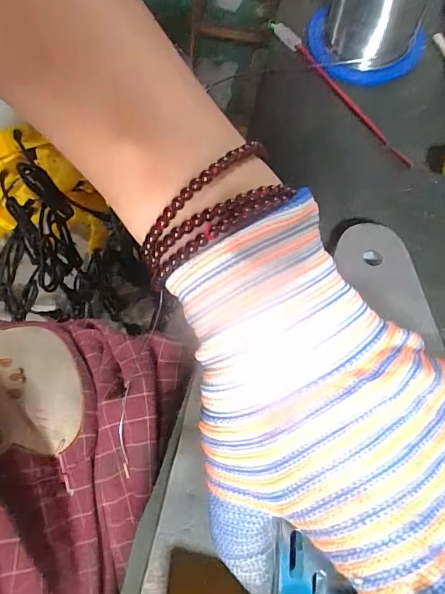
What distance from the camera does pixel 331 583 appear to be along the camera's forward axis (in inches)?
5.53

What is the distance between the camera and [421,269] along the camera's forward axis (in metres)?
0.207

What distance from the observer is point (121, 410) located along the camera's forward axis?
10.70 inches

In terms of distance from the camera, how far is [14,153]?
2.588 feet

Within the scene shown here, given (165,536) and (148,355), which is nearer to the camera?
(165,536)

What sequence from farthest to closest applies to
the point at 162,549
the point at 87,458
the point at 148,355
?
the point at 148,355 → the point at 87,458 → the point at 162,549

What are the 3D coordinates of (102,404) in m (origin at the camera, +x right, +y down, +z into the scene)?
(-0.081, 0.072, 0.277)

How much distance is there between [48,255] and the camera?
32.84 inches

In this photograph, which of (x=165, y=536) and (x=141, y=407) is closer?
(x=165, y=536)

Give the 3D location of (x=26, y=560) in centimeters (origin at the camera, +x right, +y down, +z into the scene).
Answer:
(-10.3, 13.8, 21.5)

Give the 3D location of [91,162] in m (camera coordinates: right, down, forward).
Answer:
(-0.044, -0.045, 0.138)

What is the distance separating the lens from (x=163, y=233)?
0.420 ft

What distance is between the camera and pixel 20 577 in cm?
21.2

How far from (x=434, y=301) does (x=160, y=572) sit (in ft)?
0.573

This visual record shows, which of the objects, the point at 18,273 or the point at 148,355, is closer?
the point at 148,355

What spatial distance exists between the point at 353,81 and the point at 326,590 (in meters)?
0.249

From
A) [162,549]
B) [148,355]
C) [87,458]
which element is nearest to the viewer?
[162,549]

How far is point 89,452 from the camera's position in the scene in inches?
10.65

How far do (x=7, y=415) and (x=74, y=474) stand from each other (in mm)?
57

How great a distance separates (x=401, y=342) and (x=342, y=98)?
16.7cm

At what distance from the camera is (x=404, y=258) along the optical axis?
0.192 meters

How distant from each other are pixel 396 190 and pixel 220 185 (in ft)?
0.430

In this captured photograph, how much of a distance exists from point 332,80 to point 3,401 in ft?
0.922
